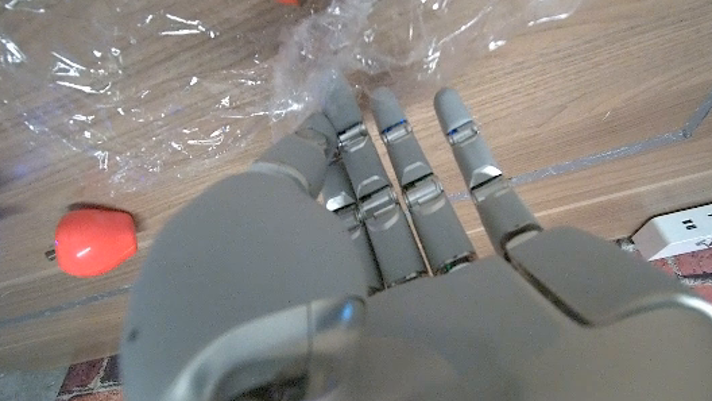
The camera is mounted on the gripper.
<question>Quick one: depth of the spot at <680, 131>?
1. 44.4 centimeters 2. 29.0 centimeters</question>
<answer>2.</answer>
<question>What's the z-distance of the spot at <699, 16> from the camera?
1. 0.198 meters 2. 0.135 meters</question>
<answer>1.</answer>
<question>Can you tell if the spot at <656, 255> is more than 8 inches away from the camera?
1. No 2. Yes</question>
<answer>2.</answer>
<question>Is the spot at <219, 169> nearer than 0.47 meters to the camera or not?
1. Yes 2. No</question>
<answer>1.</answer>
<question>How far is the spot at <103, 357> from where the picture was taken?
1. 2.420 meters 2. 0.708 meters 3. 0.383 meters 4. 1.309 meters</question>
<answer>2.</answer>
